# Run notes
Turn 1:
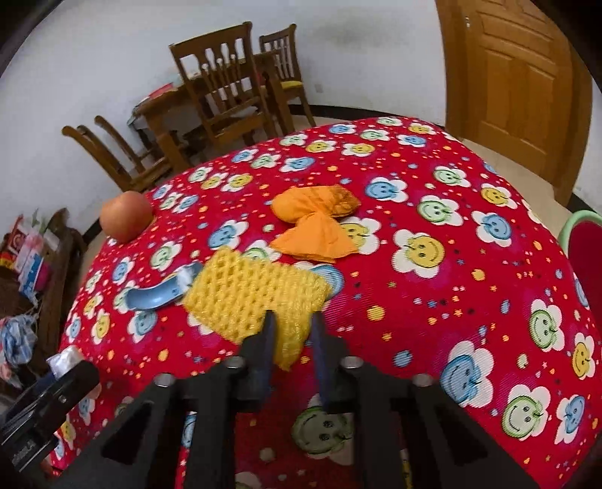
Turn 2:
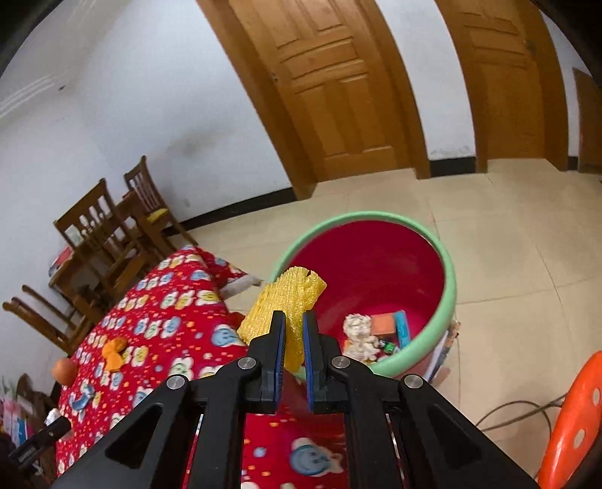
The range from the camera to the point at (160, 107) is 1385 millimeters.
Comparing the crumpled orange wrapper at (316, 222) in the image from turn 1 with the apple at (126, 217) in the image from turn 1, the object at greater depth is the apple.
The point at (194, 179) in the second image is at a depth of 1859 millimeters.
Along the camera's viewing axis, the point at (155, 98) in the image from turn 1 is 700 millimeters out.
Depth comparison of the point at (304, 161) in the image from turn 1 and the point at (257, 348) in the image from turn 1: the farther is the point at (304, 161) in the image from turn 1.
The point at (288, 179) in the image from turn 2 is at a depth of 1661 millimeters.
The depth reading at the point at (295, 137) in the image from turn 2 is 1577 millimeters.
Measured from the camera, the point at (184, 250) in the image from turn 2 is 483 millimeters away.
